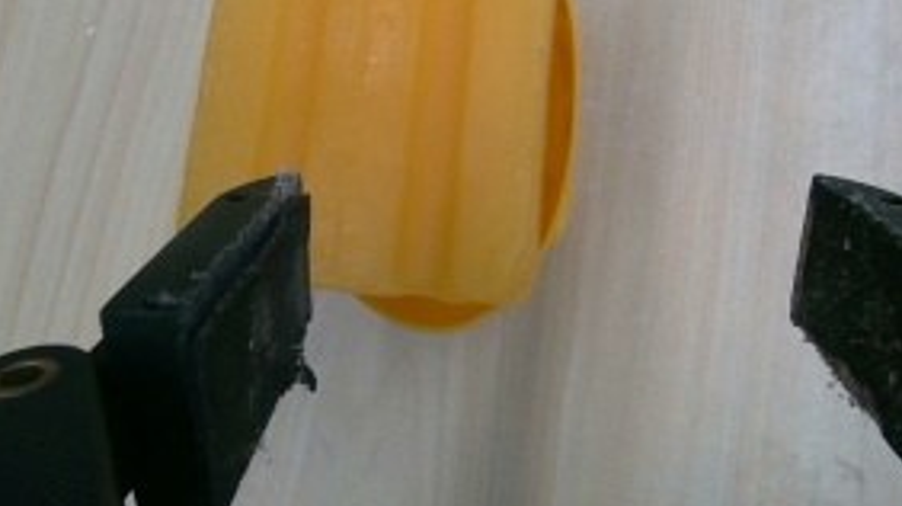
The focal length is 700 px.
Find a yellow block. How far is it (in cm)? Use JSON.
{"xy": [391, 72], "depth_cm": 13.4}
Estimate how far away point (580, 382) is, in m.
0.20
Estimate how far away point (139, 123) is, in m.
0.23
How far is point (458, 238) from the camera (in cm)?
12.8
